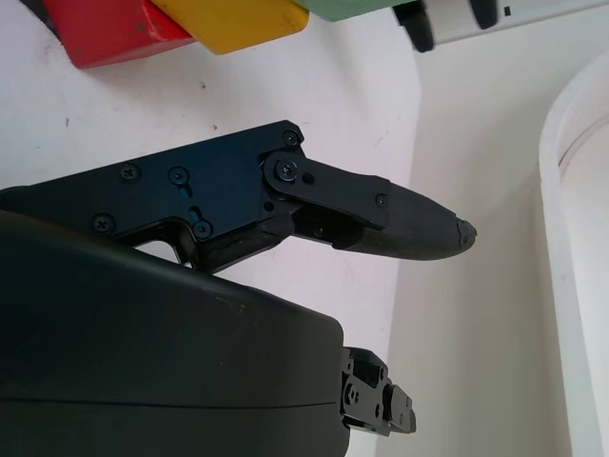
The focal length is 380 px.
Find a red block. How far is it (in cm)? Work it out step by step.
Position in the image: (102, 32)
Edge pixels: (58, 33), (187, 33)
Apparent span = 187 - 58 = 129 px
Actual span ≈ 5.3 cm
Distance from the camera = focal length · actual span / apparent span = 380 · 5.3 / 129 = 15.6 cm
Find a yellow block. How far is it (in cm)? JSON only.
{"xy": [229, 26], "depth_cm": 14.0}
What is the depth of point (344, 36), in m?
0.45
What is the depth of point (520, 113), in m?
1.03
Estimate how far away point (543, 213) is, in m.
0.67
